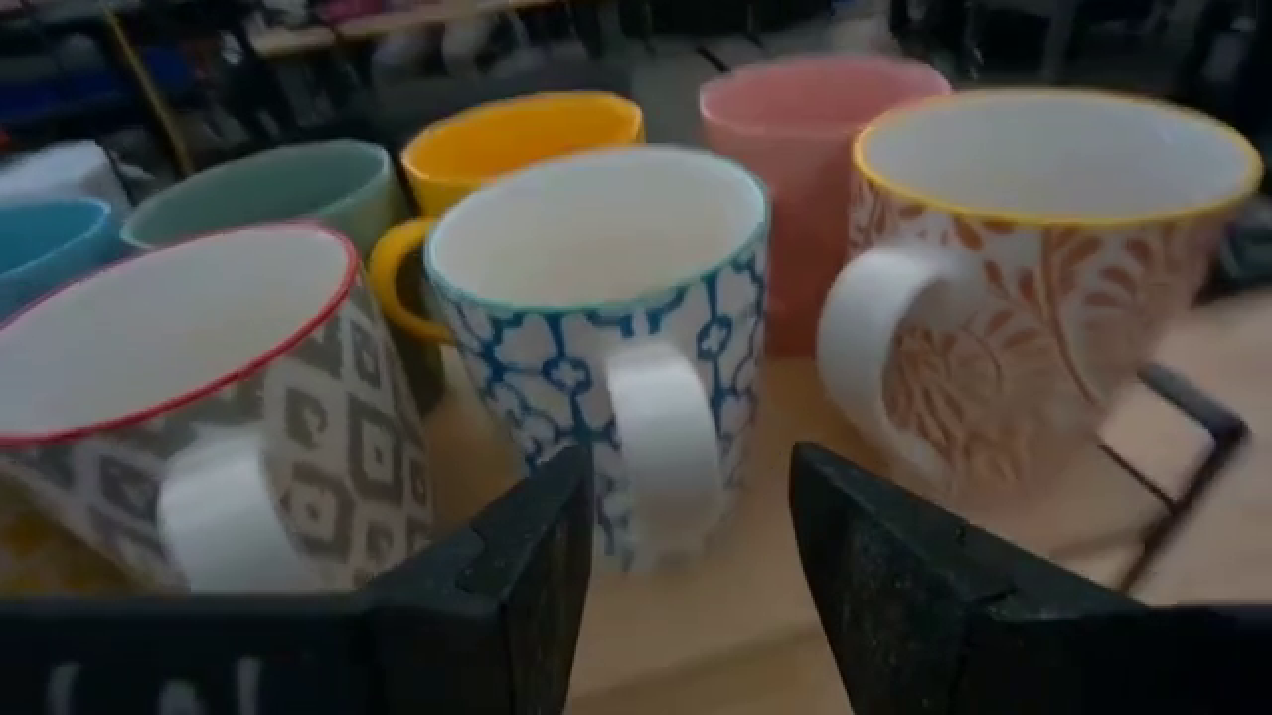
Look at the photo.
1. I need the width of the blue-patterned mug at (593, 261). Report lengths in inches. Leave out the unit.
3
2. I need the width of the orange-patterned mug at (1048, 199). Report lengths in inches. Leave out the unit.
3
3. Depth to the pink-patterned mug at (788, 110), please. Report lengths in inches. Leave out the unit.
10
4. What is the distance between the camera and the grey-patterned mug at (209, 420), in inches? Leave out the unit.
5
